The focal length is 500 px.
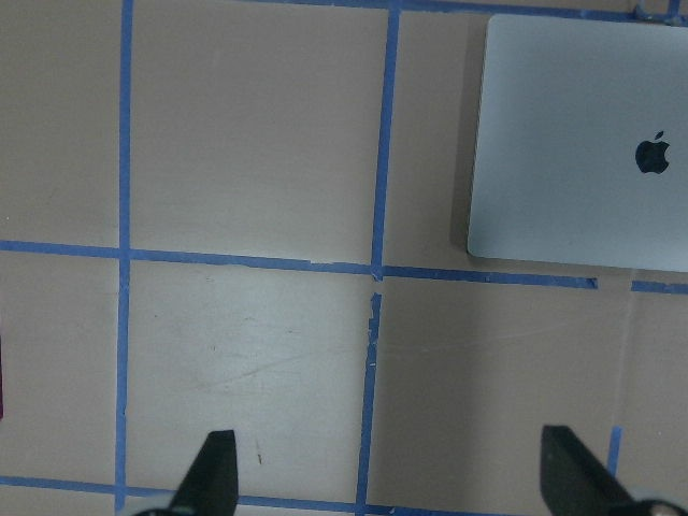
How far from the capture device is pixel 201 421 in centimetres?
49.1

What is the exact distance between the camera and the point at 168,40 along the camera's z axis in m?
0.45

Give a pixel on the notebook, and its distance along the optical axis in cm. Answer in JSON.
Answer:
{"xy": [581, 141], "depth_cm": 44.2}

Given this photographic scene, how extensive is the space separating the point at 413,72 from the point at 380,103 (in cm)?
4.0

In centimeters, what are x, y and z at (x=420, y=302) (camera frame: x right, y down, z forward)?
(7.0, 4.0, 47.2)

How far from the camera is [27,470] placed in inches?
19.77

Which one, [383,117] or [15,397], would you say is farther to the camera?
[15,397]

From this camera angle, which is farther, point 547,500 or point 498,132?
point 498,132

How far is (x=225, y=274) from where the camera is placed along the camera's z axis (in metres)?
0.47

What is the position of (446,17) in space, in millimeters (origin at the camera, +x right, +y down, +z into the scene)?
(89, -216, 443)

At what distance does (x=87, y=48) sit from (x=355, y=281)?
1.067 ft

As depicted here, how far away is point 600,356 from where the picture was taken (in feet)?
1.55

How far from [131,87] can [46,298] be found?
0.22 meters

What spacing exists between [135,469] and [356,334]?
26.1 centimetres

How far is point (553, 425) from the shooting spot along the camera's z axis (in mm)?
481

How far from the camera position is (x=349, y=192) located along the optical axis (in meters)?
0.46

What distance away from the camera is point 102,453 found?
1.632ft

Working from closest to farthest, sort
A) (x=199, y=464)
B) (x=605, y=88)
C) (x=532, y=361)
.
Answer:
(x=199, y=464) → (x=605, y=88) → (x=532, y=361)
